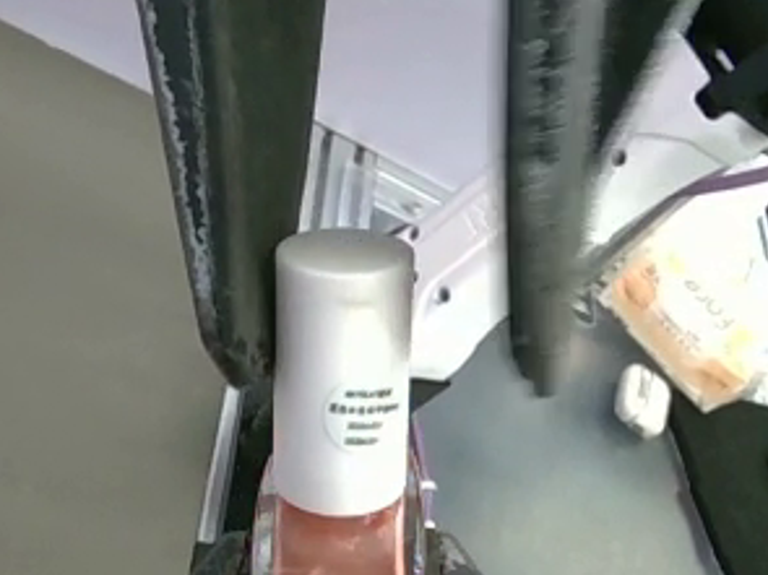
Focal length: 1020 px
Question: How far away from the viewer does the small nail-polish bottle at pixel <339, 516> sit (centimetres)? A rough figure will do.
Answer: 12 cm

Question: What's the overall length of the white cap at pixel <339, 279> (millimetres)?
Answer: 32 mm

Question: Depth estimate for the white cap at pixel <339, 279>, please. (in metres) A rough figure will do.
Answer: 0.11 m

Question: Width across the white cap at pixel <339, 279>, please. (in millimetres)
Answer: 14 mm

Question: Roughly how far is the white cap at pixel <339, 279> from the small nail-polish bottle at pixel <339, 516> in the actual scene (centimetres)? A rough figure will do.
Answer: 3 cm

